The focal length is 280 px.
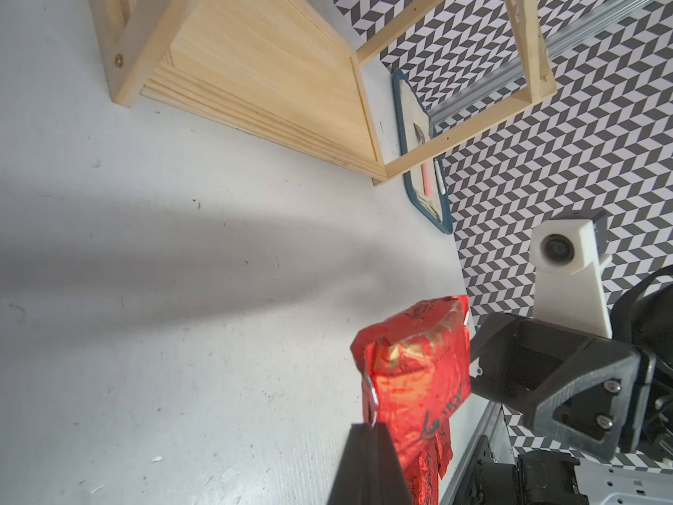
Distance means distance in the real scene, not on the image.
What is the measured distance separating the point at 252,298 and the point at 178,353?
6.0 cm

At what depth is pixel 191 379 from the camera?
16.8 cm

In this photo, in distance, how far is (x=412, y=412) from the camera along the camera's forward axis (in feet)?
0.338

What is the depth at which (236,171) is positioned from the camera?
0.236 meters

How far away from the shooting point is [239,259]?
21.6 centimetres

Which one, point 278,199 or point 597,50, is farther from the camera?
point 597,50

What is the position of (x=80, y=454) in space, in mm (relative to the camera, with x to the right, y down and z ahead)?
(-112, 83, 127)

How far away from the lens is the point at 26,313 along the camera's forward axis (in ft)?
0.423

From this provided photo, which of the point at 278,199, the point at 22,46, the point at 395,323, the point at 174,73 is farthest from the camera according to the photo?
the point at 278,199

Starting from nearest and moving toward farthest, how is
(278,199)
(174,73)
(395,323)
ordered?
1. (395,323)
2. (174,73)
3. (278,199)

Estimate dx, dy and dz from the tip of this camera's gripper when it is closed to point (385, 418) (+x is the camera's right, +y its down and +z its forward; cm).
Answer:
(1.1, -0.1, 0.6)

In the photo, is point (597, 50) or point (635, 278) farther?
point (597, 50)

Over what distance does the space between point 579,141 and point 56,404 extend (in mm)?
884

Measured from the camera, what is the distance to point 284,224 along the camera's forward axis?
0.262 m

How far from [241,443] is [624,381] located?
238 mm

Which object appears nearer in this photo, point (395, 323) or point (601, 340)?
point (395, 323)

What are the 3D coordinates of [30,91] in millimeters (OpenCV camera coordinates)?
(-147, -72, 153)

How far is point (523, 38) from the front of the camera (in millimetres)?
223

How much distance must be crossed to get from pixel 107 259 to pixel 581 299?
0.952 feet

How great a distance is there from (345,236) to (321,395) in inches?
6.47

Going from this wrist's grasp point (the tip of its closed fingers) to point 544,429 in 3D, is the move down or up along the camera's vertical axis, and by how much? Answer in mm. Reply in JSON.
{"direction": "down", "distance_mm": 40}

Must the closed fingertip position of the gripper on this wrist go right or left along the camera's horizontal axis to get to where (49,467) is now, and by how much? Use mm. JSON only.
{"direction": "left", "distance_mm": 125}

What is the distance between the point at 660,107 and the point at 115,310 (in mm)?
912

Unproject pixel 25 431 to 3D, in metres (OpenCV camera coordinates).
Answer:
(-0.125, 0.067, 0.118)

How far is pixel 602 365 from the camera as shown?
0.150 metres

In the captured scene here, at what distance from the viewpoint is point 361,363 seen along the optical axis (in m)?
0.100

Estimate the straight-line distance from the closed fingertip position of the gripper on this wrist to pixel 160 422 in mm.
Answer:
120
